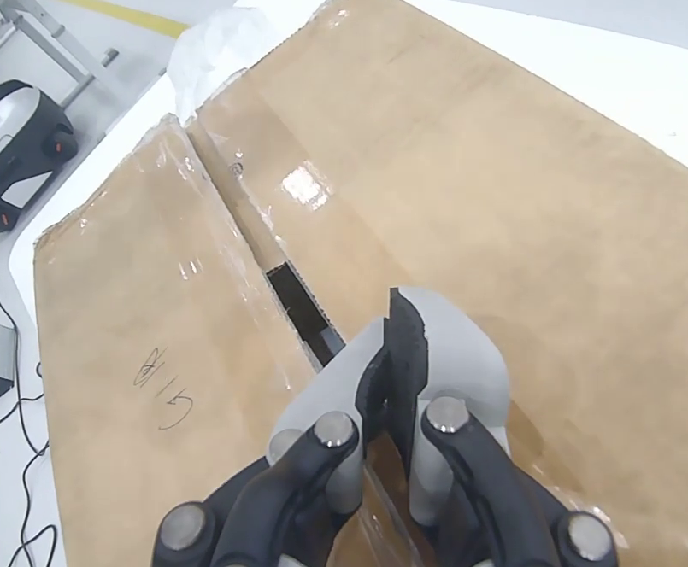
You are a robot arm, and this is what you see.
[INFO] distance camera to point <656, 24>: 107.5 cm
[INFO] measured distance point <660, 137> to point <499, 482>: 33.5 cm
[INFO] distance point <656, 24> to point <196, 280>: 149.8 cm
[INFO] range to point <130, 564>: 13.0 cm
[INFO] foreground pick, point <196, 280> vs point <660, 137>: point <196, 280>
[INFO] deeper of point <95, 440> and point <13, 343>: point <13, 343>
